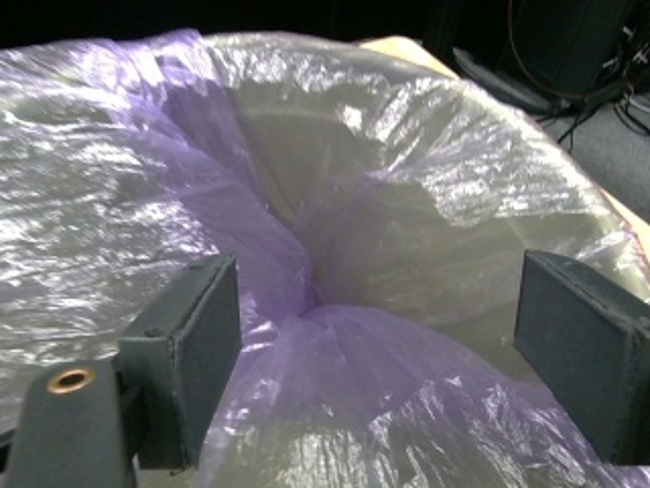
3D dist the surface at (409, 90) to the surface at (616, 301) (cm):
12.0
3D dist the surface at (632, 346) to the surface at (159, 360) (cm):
7.3
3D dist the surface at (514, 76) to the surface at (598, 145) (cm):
37.1
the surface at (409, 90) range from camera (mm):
169
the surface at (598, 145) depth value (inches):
58.1
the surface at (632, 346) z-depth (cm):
6.3
